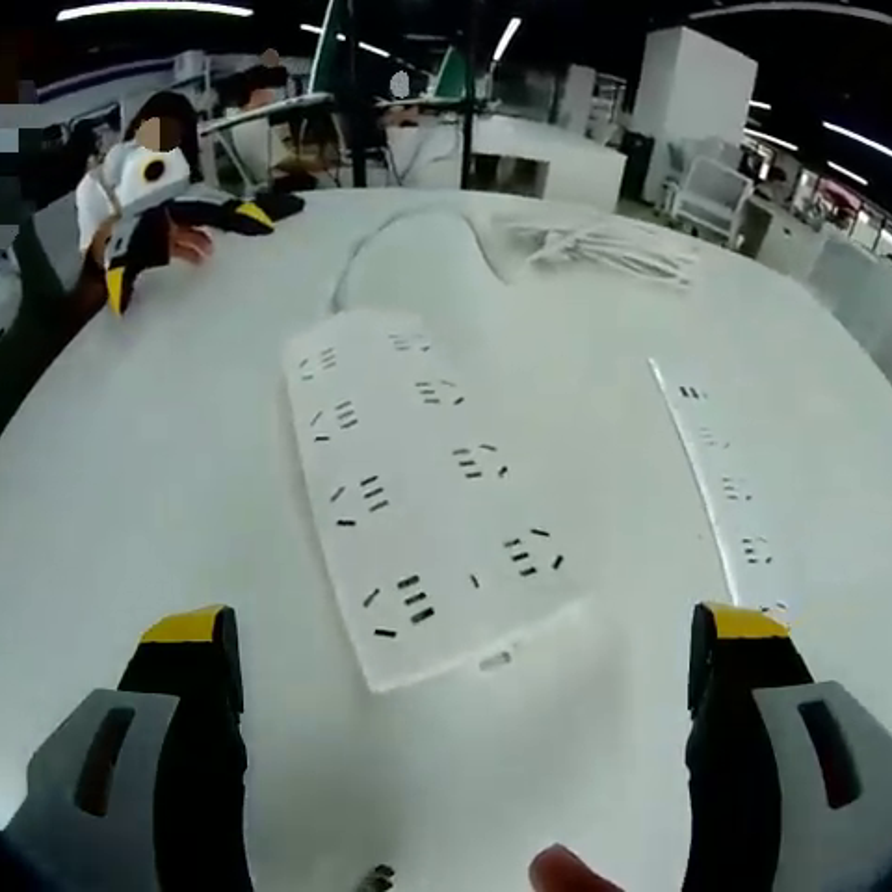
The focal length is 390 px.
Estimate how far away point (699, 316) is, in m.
0.34
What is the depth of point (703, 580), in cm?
16.1
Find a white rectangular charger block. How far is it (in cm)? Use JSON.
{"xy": [446, 562], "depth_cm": 12.9}
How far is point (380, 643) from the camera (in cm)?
11.5
